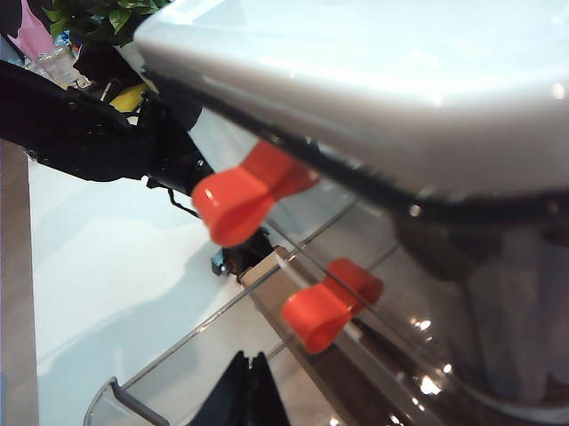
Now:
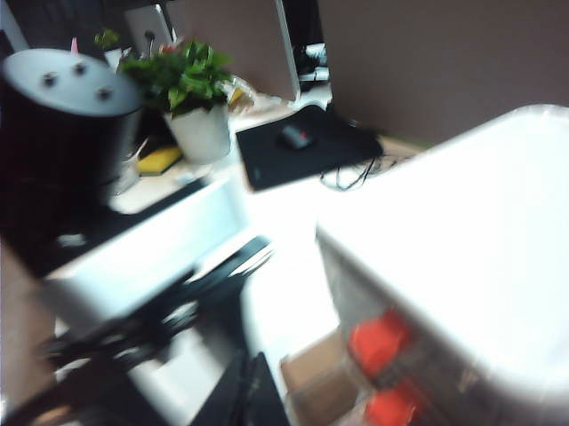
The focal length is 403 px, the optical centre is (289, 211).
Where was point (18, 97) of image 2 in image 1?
moved
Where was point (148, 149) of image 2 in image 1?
[113, 92]
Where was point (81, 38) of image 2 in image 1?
[41, 0]
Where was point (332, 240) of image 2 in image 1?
[165, 37]
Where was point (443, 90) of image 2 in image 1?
out of view
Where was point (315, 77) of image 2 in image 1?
out of view
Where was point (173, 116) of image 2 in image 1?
[122, 44]
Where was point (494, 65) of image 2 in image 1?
out of view
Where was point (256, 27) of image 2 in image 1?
out of view
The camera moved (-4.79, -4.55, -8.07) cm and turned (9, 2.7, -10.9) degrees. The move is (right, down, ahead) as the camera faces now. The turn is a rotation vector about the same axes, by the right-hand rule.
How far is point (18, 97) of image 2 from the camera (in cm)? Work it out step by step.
In image 1: it moved, so can't triangulate
Depth: about 15.0 cm
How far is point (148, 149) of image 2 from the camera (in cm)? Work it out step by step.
In image 1: (113, 92)
Lens distortion: small
Corrected for the turn = (113, 92) rotated by (-9, -2.7, 10.9) degrees = (117, 124)
Disparity in x = 117 - 148 = -31 px
Pixels from centre = 117 - 289 = -172 px
Depth = (focal length * move right - pixels from centre * move ahead) / disparity = (403 * (-4.79) - (-172) * (-8.07)) / (-31) = (-1930.37 - 1388.04) / (-31) = -3318.41 / (-31) = 107.0 cm
